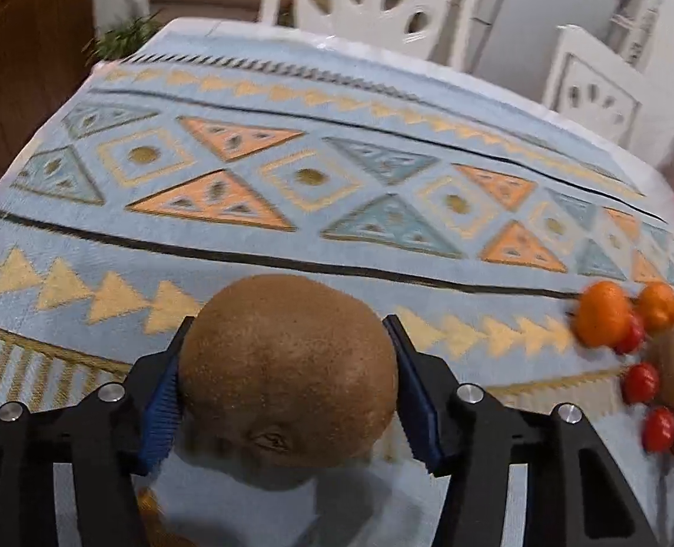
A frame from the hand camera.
1. What's the range from the camera to the brown kiwi seen at <288, 367>? Give it in inches. Tell me briefly.
That's 3.0 inches.
2. What distance is there between the brown kiwi seen at <288, 367> and the patterned tablecloth seen at <229, 162>? Give it in inches. Tell me briefly.
approx 6.0 inches
3. What's the camera depth reading for the patterned tablecloth seen at <229, 162>? Give it in inches. Tell me briefly.
Close to 7.6 inches.
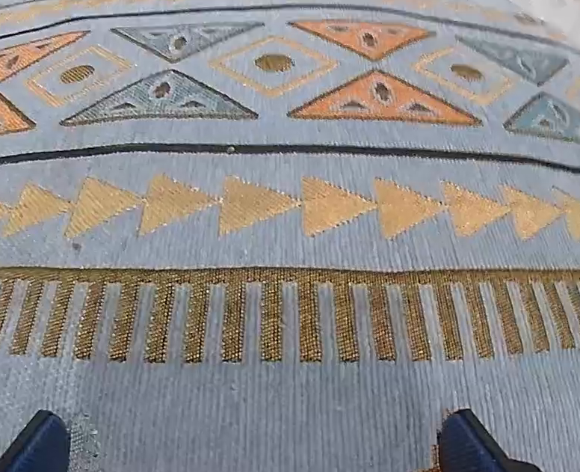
4. What's the range from the camera to the spot at <261, 270>? Give it in inches. Tell me briefly.
That's 5.4 inches.
5. What distance is there between the spot at <439, 141> and the spot at <112, 200>? Give it in inches. Tell me briefly.
approx 5.2 inches
6. What's the camera depth reading for the spot at <112, 200>? Give it in inches. Tell me briefly.
Close to 6.0 inches.
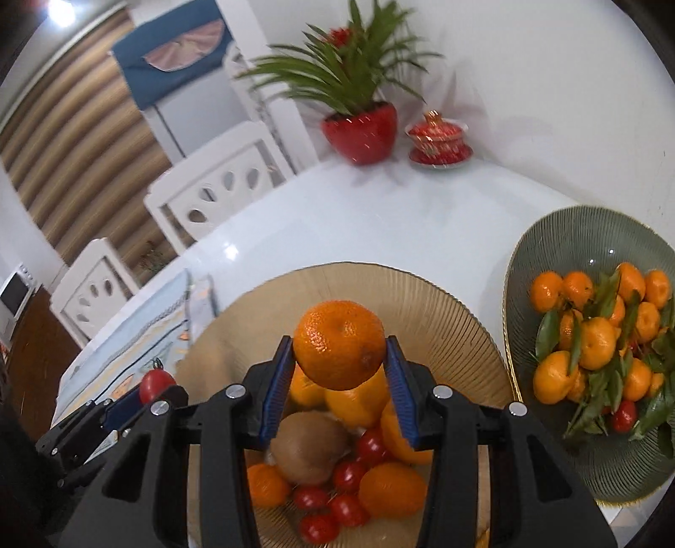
7. What's the range from the camera to the green bowl seen at <549, 253>? Give it in inches. Tell me briefly.
That's 7.0 inches.
8. What distance is there between the tan bowl seen at <443, 308> and the spot at <424, 249>? Give it in inches. Tell me briefly.
approx 5.7 inches
9. What's the camera depth reading for the spot at <300, 94>? Give it in inches. Tell me briefly.
Close to 15.1 inches.
